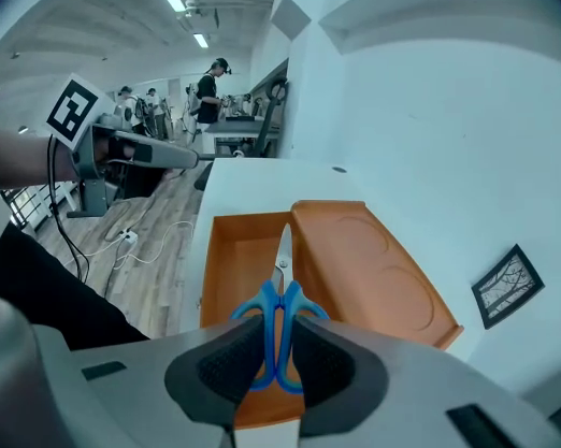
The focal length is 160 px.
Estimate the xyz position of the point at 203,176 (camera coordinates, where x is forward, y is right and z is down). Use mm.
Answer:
(1380, -697, -438)

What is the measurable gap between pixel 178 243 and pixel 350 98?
69.77 inches

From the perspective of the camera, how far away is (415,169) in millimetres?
484

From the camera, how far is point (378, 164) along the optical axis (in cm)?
64.9

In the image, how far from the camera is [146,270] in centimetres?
114.0

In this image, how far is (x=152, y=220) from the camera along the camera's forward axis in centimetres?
161.1

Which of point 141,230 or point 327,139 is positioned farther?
point 141,230

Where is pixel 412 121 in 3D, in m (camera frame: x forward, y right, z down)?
(0.457, 0.486, -0.385)

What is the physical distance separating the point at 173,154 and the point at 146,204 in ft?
7.78

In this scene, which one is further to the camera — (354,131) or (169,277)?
(169,277)

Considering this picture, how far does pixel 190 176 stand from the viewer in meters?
2.51

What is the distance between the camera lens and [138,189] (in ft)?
0.55

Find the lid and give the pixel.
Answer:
(361,269)

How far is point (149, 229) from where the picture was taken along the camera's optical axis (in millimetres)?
1502

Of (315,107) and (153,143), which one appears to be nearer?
(153,143)

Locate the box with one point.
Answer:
(238, 255)

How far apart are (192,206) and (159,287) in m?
1.11

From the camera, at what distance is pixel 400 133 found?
0.52 metres

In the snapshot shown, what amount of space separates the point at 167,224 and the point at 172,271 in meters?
0.68
